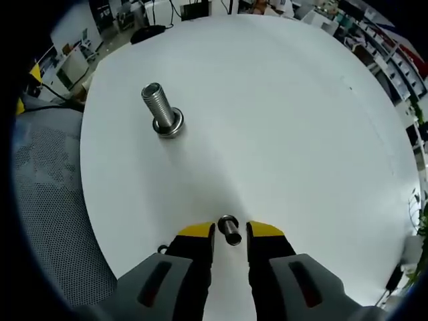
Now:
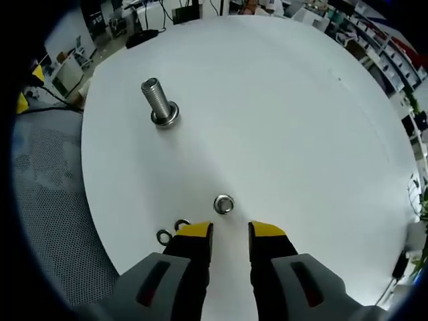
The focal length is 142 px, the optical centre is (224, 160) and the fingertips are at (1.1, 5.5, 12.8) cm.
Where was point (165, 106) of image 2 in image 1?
[168, 115]
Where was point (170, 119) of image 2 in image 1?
[174, 128]
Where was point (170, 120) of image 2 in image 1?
[174, 130]
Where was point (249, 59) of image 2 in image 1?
[259, 62]
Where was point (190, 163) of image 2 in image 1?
[195, 176]
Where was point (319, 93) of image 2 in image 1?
[328, 101]
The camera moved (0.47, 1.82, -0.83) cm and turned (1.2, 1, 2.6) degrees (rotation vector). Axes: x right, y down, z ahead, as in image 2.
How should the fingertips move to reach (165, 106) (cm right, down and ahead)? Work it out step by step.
Match in image 1: (168, 115)
Lens distortion: too large to triangulate
Estimated depth ~ 13.7 cm
Right of the camera ~ -6.4 cm
Down from the camera ~ -5.8 cm
Offset = (right, down, depth) - fingertips = (-6.4, -5.8, 13.7) - (1.1, 5.5, 12.8) = (-7.5, -11.3, 0.9) cm
Would closing now pinch that exact spot? no
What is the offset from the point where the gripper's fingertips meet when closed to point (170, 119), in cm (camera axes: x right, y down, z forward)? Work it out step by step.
Match in image 1: (174, 128)
Lens distortion: too large to triangulate
Estimated depth ~ 15.1 cm
Right of the camera ~ -6.1 cm
Down from the camera ~ -4.7 cm
Offset = (right, down, depth) - fingertips = (-6.1, -4.7, 15.1) - (1.1, 5.5, 12.8) = (-7.2, -10.2, 2.3) cm
Would closing now pinch that exact spot? no
